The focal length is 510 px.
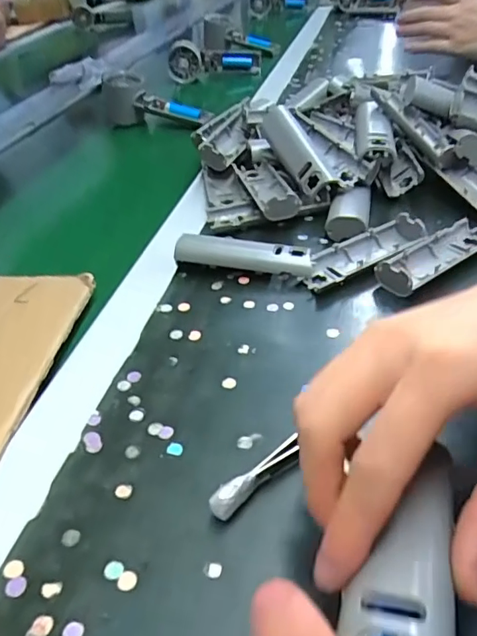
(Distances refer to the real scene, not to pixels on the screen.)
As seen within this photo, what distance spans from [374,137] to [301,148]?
0.209ft

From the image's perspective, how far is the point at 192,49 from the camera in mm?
836

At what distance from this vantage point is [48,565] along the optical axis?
225mm

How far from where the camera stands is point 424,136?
1.519ft

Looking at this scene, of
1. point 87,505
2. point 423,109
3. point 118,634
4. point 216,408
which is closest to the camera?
point 118,634

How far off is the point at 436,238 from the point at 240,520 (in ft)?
0.863

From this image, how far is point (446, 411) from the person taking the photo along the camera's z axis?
161 mm

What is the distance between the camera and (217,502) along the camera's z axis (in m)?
0.228

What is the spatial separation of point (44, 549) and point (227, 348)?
0.496ft

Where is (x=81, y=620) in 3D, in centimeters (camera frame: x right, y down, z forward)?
(-6.4, 12.4, 20.7)

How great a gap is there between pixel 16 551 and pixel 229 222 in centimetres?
29.8

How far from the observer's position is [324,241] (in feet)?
1.370

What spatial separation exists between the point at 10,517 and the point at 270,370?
0.247 m

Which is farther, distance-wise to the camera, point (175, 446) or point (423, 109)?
point (423, 109)

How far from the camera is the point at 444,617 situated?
0.486ft

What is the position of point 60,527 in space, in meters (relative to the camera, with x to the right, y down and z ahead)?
(-0.084, 0.099, 0.238)

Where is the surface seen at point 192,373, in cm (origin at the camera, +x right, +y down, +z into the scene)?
(-2.8, 3.4, 31.1)

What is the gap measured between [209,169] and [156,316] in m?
0.208

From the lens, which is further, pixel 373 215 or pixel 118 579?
pixel 373 215

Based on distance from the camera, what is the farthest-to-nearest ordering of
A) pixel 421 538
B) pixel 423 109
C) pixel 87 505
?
pixel 423 109
pixel 87 505
pixel 421 538

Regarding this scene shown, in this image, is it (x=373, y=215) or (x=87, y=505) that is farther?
(x=373, y=215)

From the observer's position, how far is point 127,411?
291 mm

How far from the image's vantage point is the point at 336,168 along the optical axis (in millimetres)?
451
